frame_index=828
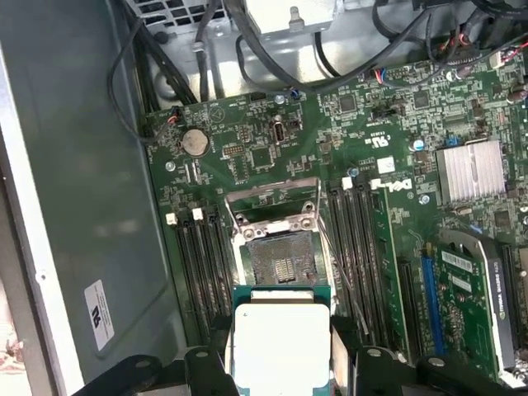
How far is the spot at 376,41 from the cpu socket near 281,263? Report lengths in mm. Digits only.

200

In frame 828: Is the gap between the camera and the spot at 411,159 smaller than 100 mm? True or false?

False

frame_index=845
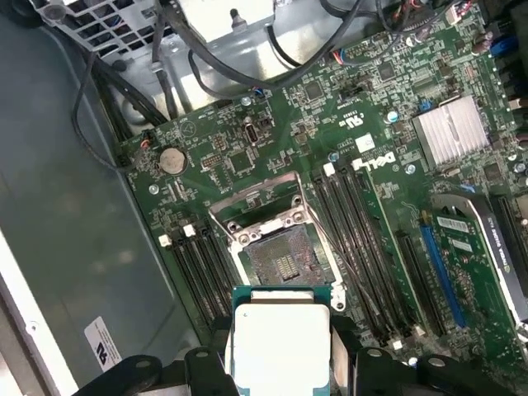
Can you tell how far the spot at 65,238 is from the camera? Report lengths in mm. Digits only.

164

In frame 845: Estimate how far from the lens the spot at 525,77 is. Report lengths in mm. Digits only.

246

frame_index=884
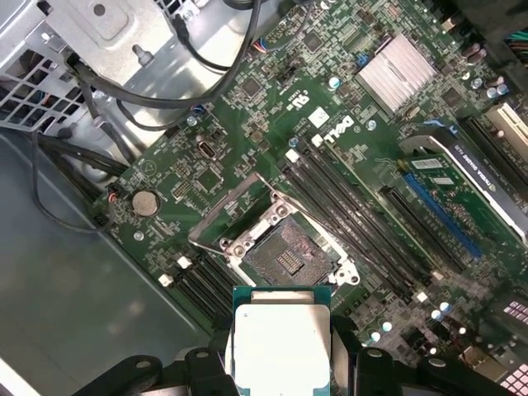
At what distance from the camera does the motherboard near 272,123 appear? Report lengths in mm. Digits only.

260

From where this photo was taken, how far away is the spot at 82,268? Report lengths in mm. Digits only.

212

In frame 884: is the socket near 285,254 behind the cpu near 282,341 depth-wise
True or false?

True

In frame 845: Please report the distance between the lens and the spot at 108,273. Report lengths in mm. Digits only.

189

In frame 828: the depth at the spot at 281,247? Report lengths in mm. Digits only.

266

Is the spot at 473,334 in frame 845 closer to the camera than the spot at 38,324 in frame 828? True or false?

False

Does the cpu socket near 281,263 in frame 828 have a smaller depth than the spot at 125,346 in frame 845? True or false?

False

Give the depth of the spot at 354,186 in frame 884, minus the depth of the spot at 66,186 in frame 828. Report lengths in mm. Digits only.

108

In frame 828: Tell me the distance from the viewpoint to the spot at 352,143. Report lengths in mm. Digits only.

263

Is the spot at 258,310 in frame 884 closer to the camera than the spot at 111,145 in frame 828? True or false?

True

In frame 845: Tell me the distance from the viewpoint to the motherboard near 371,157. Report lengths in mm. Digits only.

263

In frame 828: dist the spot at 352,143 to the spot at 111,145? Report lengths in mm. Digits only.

178

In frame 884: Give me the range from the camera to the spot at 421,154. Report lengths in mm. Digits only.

223

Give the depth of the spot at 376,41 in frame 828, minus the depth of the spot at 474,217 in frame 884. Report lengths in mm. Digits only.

50

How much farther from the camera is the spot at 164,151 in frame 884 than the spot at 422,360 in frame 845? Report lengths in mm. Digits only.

154

